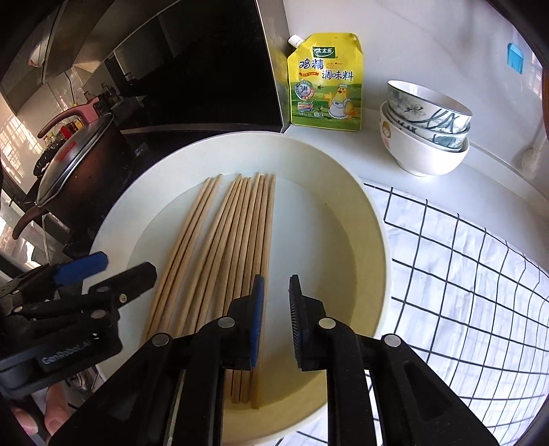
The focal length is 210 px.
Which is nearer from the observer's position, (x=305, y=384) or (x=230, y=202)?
(x=305, y=384)

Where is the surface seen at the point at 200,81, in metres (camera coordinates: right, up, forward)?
(-0.140, 0.284, 0.299)

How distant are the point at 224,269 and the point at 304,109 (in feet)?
0.970

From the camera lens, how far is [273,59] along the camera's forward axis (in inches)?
9.15

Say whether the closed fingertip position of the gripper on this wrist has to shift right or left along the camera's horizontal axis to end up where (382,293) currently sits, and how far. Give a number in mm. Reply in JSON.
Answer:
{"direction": "right", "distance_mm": 63}

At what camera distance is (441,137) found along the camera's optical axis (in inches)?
6.33

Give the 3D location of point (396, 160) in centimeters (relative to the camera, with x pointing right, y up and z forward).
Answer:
(18.1, 11.1, 26.5)

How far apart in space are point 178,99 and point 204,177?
0.892 feet

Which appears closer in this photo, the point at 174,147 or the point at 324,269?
the point at 324,269

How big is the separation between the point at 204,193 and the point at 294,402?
0.793ft

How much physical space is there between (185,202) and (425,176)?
341mm

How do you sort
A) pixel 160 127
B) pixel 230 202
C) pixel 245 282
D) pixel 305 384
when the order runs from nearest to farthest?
pixel 305 384 < pixel 245 282 < pixel 230 202 < pixel 160 127

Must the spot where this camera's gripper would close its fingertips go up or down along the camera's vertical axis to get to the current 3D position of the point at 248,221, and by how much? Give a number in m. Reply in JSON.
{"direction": "up", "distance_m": 0.049}

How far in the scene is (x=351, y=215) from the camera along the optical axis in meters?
0.177

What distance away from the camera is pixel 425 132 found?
0.556ft

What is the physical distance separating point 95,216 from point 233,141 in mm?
230

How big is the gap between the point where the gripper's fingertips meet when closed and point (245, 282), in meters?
0.060

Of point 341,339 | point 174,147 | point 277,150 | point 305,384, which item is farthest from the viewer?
point 174,147

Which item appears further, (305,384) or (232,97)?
(232,97)

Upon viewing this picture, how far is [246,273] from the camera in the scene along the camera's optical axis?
0.613ft

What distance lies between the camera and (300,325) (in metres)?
0.077

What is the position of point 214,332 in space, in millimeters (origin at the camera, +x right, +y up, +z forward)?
(-23, -37, 71)

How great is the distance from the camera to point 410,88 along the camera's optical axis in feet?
0.641

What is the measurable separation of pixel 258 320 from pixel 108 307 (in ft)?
0.249

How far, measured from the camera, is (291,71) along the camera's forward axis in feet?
0.906

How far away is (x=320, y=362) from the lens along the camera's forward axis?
66mm

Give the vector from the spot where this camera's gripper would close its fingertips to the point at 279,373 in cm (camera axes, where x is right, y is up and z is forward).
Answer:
(0.2, -7.5, 1.3)
